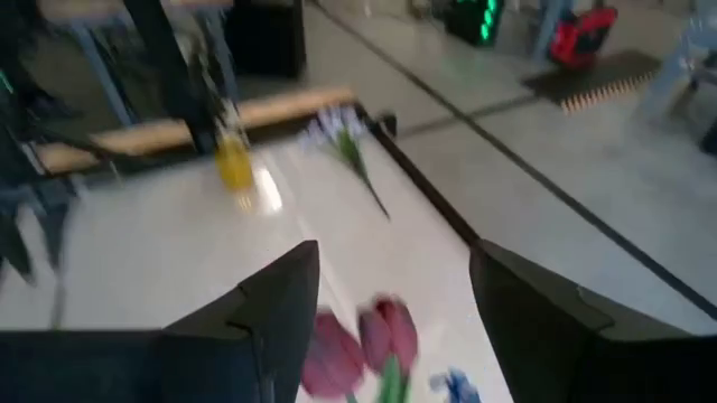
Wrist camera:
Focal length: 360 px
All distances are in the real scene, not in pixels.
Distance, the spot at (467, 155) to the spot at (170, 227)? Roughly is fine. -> 1.8 m
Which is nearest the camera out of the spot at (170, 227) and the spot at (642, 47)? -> the spot at (170, 227)
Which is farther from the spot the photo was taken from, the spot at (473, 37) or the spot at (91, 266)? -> the spot at (473, 37)
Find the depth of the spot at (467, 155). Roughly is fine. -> 2.2 m
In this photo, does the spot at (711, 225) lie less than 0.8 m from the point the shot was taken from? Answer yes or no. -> no
